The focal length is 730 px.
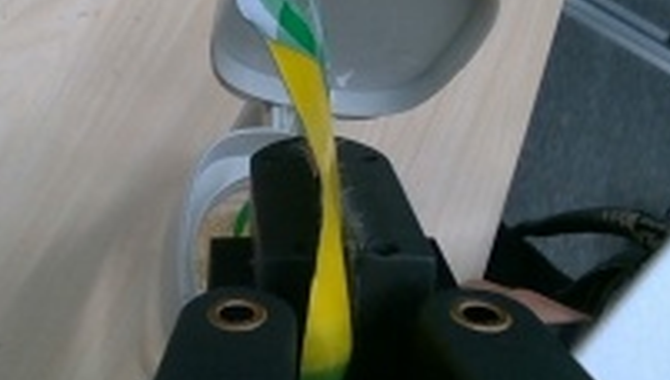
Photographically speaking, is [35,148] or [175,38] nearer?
[35,148]

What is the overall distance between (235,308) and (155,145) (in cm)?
26.5

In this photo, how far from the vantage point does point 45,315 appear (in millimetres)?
282

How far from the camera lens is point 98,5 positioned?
0.346m

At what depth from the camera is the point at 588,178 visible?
49.47 inches

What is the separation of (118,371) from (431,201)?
0.567 ft

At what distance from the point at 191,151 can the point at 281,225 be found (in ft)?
0.818

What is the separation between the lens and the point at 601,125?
1312 mm

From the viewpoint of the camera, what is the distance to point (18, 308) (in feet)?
0.919

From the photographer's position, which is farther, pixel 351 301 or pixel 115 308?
pixel 115 308

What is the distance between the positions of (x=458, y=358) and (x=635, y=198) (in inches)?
51.17

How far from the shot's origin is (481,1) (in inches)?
7.89

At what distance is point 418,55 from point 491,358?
169 millimetres

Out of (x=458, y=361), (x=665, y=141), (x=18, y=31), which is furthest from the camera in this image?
(x=665, y=141)

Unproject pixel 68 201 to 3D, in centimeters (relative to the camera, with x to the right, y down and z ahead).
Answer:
(-11.6, 0.5, 30.4)

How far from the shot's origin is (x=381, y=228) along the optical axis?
0.291ft

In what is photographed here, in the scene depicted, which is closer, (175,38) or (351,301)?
(351,301)

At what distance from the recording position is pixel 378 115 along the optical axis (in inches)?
9.61

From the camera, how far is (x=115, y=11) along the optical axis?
1.141 ft

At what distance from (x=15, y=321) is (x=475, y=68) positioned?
27.2 centimetres

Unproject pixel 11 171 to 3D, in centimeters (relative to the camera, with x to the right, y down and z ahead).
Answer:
(-14.0, -0.8, 29.9)

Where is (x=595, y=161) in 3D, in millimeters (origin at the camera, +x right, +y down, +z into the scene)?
(432, -50, 1274)

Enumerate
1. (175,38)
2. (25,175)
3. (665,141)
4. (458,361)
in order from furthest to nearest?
(665,141), (175,38), (25,175), (458,361)
